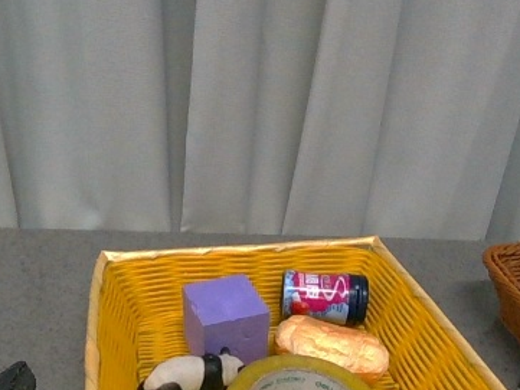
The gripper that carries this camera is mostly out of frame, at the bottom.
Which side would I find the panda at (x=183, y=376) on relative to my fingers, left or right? left
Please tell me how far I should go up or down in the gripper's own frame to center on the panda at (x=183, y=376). 8.4 in down
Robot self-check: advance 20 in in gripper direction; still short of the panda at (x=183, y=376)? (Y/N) N
